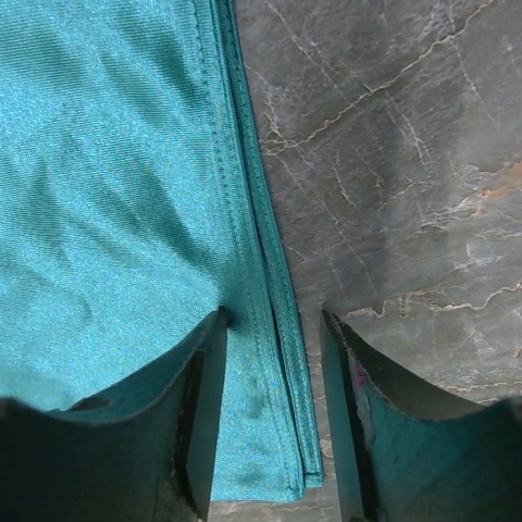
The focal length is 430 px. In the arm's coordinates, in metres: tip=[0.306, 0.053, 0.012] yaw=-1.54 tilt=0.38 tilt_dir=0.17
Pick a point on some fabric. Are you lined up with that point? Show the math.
Fabric: pixel (102, 216)
Spot straight below the gripper: (273, 317)
Offset right in the image ~ -0.054 m
Offset up in the image ~ 0.039 m
Image right, in the arm's axes = (cos(yaw), sin(yaw)) = (cos(-1.54), sin(-1.54)) = (0.031, -1.000)
Image up, in the arm's axes = (-sin(yaw), cos(yaw)) = (1.000, 0.031)
Move = offset right * image right + offset up * image up = -0.054 * (0.031, -1.000) + 0.039 * (1.000, 0.031) = (0.037, 0.055) m
Target = tip + move = (0.306, 0.053) + (0.037, 0.055) = (0.343, 0.108) m
Distance to move = sqrt(0.037**2 + 0.055**2) = 0.066 m
Lined up (within 0.02 m)? 0.066 >= 0.02, so no
